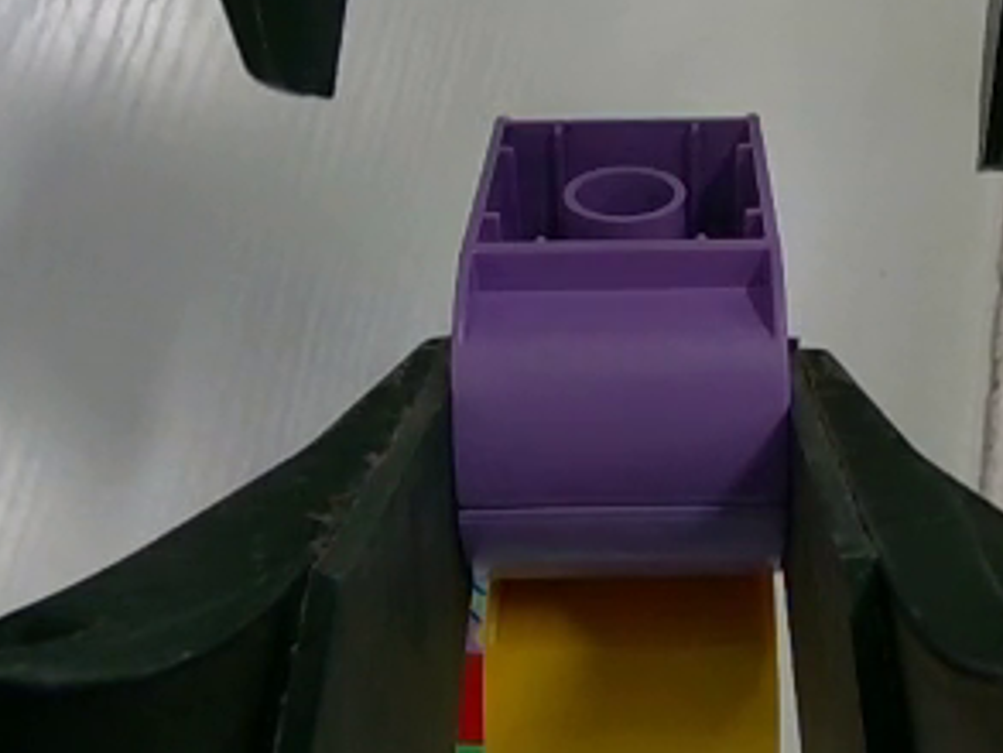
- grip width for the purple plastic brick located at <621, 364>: 3 centimetres
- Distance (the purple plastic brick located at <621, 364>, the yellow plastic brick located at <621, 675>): 4 centimetres
